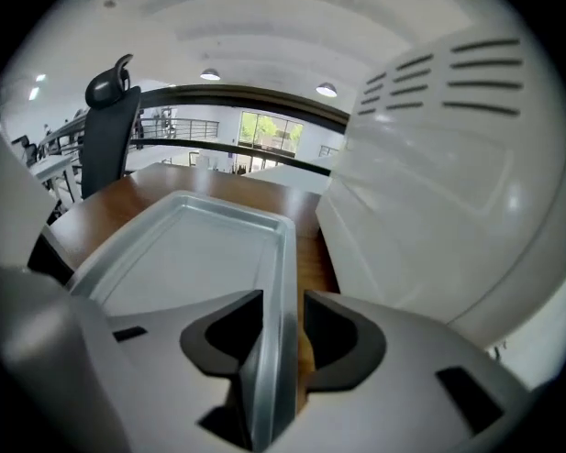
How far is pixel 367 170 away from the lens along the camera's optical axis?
0.403ft

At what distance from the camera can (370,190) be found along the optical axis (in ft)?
0.39

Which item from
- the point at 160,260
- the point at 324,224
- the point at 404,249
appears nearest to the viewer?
the point at 404,249

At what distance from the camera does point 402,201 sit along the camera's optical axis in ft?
0.26

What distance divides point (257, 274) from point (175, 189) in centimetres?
27.1

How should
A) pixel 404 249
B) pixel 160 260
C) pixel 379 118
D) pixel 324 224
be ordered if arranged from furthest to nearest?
1. pixel 324 224
2. pixel 160 260
3. pixel 379 118
4. pixel 404 249

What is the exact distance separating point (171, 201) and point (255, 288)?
0.630 ft

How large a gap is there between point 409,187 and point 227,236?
0.20 meters

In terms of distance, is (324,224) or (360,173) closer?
(360,173)

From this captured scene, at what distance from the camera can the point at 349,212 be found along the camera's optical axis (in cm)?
14.9

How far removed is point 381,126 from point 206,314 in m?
0.20

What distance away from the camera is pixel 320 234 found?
0.25 meters

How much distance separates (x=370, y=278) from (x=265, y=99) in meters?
0.55

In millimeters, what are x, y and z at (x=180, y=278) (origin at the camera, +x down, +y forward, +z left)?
(56, 122, 108)

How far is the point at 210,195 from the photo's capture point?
266 mm

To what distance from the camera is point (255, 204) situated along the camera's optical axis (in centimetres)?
28.1

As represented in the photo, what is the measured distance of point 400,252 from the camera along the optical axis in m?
0.08

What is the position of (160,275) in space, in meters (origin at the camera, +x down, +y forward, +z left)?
(0.054, 0.116, 0.131)

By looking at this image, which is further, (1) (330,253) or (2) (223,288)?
(1) (330,253)

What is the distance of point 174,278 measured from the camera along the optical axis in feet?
0.39

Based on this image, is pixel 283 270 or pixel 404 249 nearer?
pixel 404 249

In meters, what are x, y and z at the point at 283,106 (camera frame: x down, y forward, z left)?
(-0.404, 0.378, -0.003)
